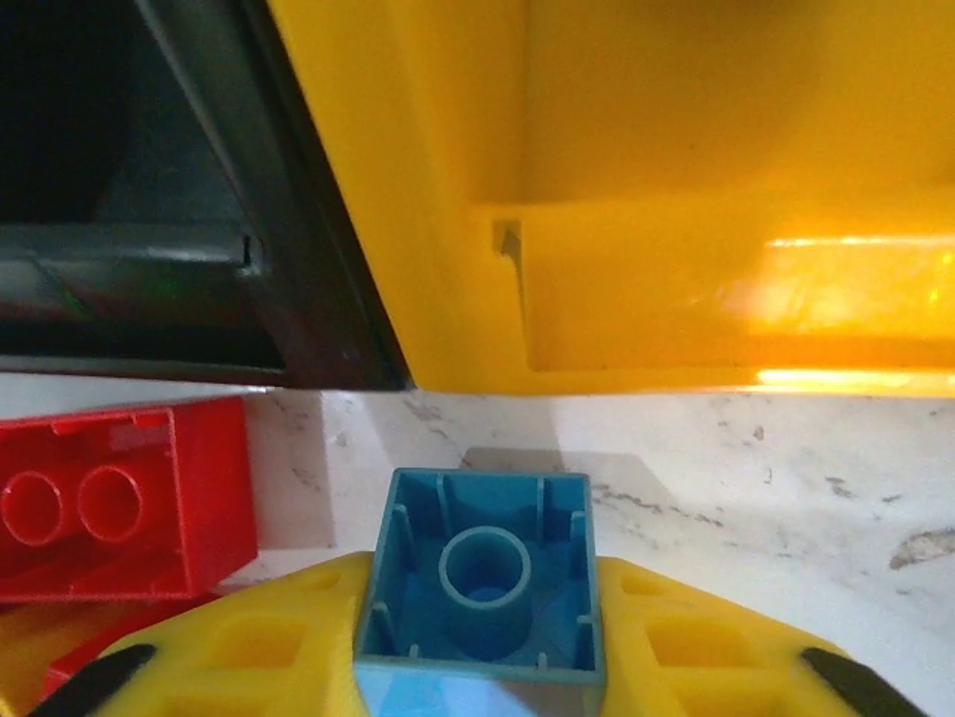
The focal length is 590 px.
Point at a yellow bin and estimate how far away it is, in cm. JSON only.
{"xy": [743, 126], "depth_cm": 9.4}
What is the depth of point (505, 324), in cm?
6.5
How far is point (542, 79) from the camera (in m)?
0.099
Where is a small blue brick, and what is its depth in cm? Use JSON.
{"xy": [479, 626], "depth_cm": 8.3}
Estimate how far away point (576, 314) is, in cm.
6.4
